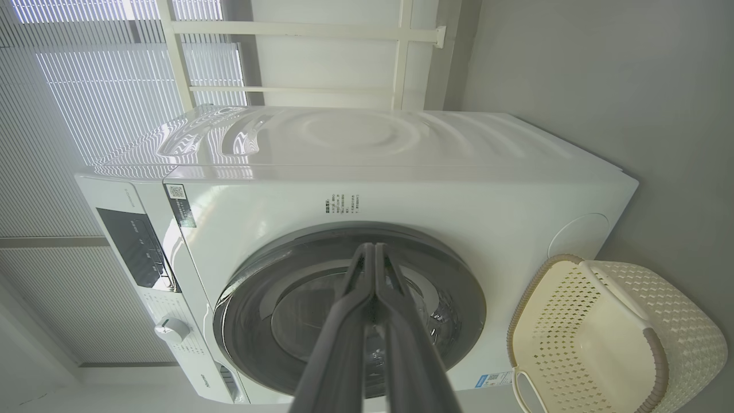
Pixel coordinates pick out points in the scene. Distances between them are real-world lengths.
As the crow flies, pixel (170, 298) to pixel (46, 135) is 141.9 centimetres.
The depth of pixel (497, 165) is 44.1 centimetres.
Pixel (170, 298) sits 46.7 centimetres from the camera.
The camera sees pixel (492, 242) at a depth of 45.2 centimetres.
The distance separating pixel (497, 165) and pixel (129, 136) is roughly 151.8 centimetres.
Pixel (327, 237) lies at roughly 38.8 centimetres from the camera.
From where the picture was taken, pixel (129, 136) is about 123.6 centimetres away.
